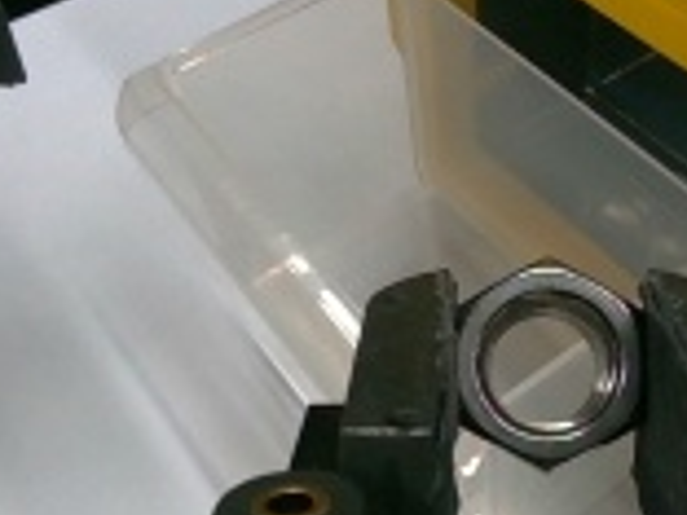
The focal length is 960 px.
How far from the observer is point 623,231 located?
21.2 cm

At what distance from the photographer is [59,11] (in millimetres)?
420

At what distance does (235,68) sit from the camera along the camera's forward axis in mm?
227

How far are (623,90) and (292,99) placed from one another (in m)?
0.122

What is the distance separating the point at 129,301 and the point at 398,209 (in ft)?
0.301

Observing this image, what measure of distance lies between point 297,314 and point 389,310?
0.296ft

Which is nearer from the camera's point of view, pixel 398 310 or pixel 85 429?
pixel 398 310

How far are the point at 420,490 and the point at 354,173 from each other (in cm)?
20.3

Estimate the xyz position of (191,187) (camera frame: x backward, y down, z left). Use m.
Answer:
(-0.203, -0.014, 0.030)

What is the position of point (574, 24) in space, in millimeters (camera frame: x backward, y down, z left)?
(-286, -71, -70)

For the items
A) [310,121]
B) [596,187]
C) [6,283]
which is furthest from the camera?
[6,283]

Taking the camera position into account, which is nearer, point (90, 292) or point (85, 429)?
point (85, 429)

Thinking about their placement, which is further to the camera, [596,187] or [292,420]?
[292,420]

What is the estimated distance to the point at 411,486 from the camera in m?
0.070

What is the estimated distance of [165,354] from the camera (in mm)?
297

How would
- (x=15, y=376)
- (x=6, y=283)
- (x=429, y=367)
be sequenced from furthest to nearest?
(x=6, y=283)
(x=15, y=376)
(x=429, y=367)

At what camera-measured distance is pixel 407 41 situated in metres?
0.249

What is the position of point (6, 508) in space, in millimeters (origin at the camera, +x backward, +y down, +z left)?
(-270, 69, 90)

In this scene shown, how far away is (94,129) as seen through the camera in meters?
0.368

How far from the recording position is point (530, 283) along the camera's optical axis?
8.8 centimetres

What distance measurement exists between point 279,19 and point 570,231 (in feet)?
0.283

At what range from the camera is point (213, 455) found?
0.272 meters

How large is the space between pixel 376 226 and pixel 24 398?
12.0 centimetres
